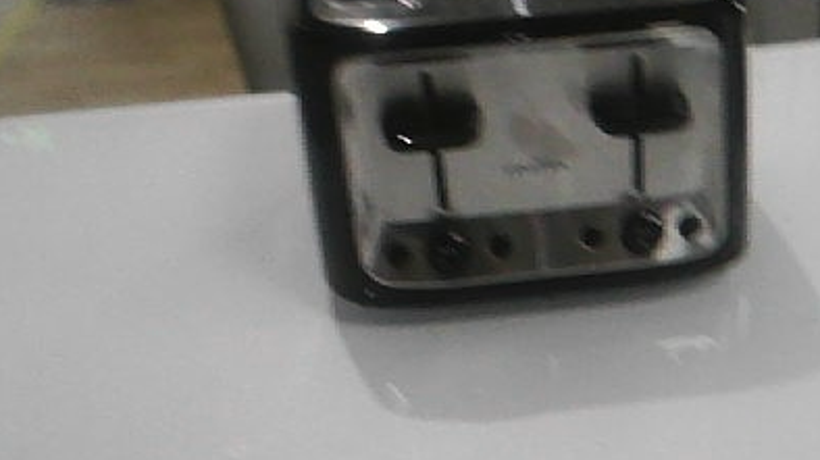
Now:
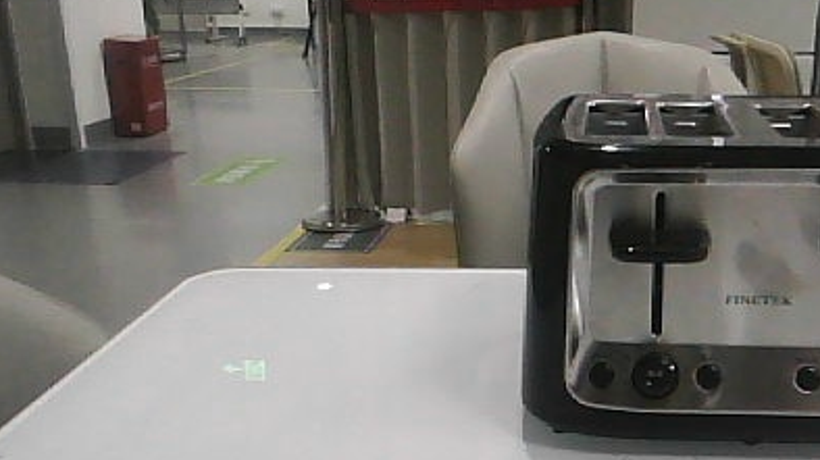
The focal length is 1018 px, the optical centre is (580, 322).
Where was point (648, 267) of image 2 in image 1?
[424, 151]
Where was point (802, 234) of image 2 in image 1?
[569, 100]
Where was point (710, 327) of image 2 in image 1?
[494, 198]
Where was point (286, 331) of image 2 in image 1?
[58, 209]
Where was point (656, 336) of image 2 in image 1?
[444, 212]
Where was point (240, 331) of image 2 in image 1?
[7, 215]
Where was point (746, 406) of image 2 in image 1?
[536, 267]
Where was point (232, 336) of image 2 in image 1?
out of view
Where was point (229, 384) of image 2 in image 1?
[10, 287]
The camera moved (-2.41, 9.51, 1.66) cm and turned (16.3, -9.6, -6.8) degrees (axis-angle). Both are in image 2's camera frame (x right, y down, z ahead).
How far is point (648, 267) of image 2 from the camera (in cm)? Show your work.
Same point in image 1: (424, 151)
Lens distortion: small
Corrected for the turn = (424, 151) rotated by (-16.3, 9.6, 6.8) degrees = (601, 436)
Parallax in y = 436 - 267 = 169 px
Pixels from centre = 436 - 322 = 114 px
Depth = (focal length * move down - pixels from centre * move ahead) / parallax = (1018 * 9.51 - 114 * 1.66) / 169 = (9681.18 - 189.24) / 169 = 9491.94 / 169 = 56.2 cm
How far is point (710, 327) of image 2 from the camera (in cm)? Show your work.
Same point in image 1: (494, 198)
Lens distortion: small
Corrected for the turn = (494, 198) rotated by (-16.3, 9.6, 6.8) degrees = (664, 491)
Parallax in y = 491 - 327 = 164 px
Pixels from centre = 491 - 322 = 169 px
Depth = (focal length * move down - pixels from centre * move ahead) / parallax = (1018 * 9.51 - 169 * 1.66) / 164 = (9681.18 - 280.54) / 164 = 9400.64 / 164 = 57.3 cm
